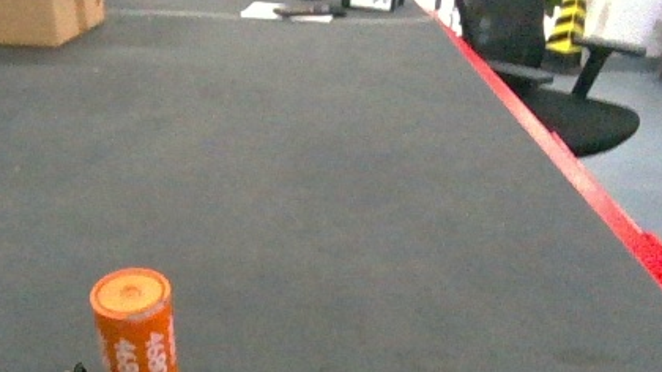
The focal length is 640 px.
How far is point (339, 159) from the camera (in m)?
0.750
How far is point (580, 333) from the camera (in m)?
0.472
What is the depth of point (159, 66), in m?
1.078
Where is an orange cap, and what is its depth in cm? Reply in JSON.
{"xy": [136, 341], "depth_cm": 35.3}
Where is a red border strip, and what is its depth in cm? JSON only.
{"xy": [637, 249], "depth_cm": 58.4}
